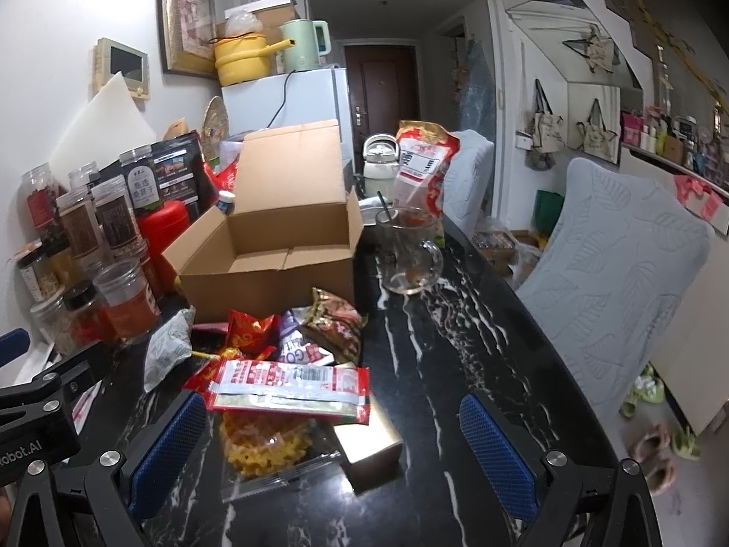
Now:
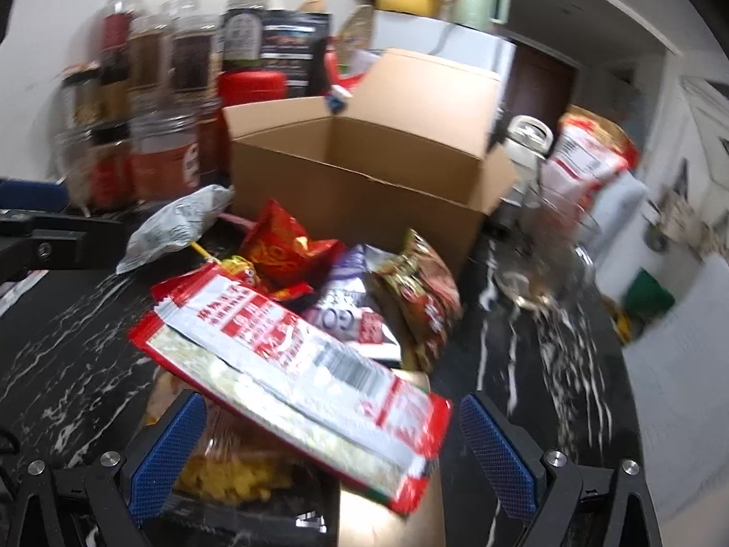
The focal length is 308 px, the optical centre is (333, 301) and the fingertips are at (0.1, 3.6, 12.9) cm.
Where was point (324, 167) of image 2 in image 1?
[246, 274]
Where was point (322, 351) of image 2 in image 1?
[295, 372]
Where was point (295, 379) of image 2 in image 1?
[289, 388]
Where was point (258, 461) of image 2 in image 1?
[292, 435]
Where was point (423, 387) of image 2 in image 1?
[350, 367]
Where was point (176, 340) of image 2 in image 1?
[227, 398]
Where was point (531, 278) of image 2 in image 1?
[407, 273]
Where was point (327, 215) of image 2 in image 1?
[259, 301]
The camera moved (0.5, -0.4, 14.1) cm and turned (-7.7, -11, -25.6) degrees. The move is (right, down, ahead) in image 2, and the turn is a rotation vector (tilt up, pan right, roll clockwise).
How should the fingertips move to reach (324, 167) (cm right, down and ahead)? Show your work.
Match in image 1: (246, 274)
Lens distortion: too large to triangulate
Depth by eye ≈ 22.5 cm
Right of the camera ≈ -0.7 cm
Down from the camera ≈ -10.4 cm
Offset = (right, down, depth) − fingertips = (-0.7, -10.4, 22.5) − (0.1, 3.6, 12.9) = (-0.8, -14.0, 9.6) cm
Between the fingers? no
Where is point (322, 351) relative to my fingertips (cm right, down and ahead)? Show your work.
Match in image 1: (295, 372)
Lens distortion: small
Corrected for the turn = (295, 372) rotated by (7.7, 11, 25.6) degrees = (336, 320)
Disparity in y = 320 − 351 = -31 px
Pixels from centre = 320 − 301 = 19 px
Depth = (focal length × move down − pixels from centre × move ahead) ÷ disparity = (308 × (-0.4) − 19 × 14.1) ÷ (-31) = (-123.2 − 267.9) ÷ (-31) = -391.1 ÷ (-31) = 12.6 cm
Right of the camera = (x − centre x) × depth ÷ focal length = (322 − 333) × 12.6 ÷ 308 = -0.4 cm
Down from the camera = (y − centre y) × depth ÷ focal length = (351 − 301) × 12.6 ÷ 308 = 2.0 cm
Offset = (right, down, depth) − fingertips = (-0.4, 2.0, 12.6) − (0.1, 3.6, 12.9) = (-0.5, -1.6, -0.3) cm
Between the fingers? maybe
